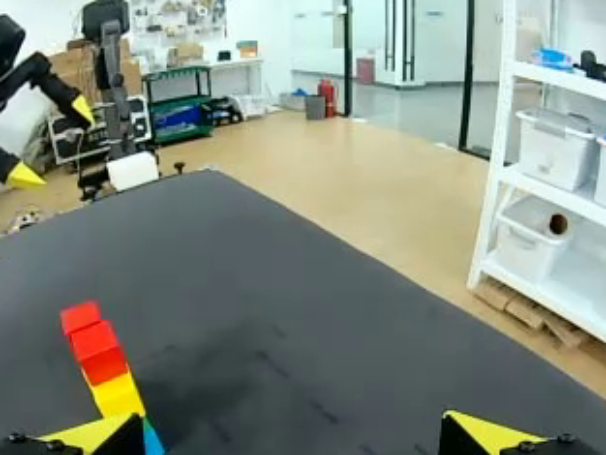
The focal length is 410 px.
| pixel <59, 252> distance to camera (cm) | 59 |
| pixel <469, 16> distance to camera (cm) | 278 |
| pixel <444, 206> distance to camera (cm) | 238 |
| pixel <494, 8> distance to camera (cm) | 259 |
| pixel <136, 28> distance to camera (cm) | 341 |
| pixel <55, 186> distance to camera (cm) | 310 |
